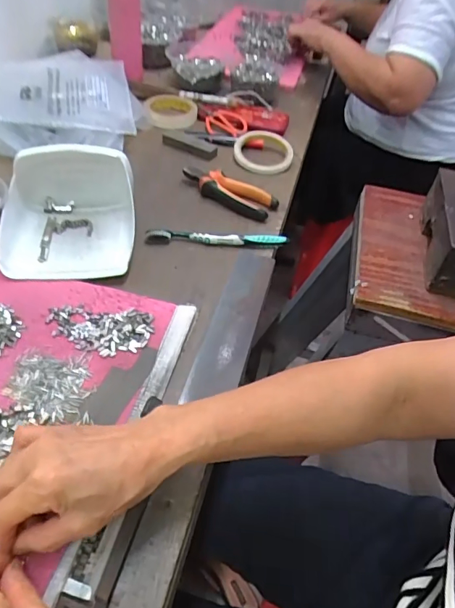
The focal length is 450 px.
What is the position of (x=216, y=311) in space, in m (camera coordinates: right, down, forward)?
(-0.012, 0.008, 0.509)

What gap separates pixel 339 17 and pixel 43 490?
1.459 m

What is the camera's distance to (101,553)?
320 millimetres

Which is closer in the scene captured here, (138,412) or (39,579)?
(39,579)

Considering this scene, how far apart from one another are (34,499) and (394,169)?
1195 millimetres

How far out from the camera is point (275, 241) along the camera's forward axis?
23.54 inches

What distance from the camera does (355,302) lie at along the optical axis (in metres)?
0.615

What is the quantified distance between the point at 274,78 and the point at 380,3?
94.2 cm

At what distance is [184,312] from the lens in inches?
19.41

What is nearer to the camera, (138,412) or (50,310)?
(138,412)

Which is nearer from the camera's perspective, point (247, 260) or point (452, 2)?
point (247, 260)

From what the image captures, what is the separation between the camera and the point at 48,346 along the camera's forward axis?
445mm

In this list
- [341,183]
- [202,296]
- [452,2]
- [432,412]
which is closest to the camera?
[432,412]

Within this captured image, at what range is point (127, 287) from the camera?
0.520m

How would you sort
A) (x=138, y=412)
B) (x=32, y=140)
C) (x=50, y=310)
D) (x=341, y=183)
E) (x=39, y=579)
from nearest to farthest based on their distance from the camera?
(x=39, y=579) → (x=138, y=412) → (x=50, y=310) → (x=32, y=140) → (x=341, y=183)

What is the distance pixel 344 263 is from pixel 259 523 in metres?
0.577

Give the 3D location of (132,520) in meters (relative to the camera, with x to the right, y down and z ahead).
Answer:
(-0.070, 0.159, 0.335)

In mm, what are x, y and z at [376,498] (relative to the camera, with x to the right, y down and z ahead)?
(167, 218, 519)

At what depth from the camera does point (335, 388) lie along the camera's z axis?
362 millimetres

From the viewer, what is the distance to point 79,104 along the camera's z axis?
788mm

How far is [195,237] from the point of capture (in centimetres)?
58.8

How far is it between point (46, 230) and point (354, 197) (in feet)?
3.000

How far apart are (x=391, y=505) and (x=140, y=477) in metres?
0.333
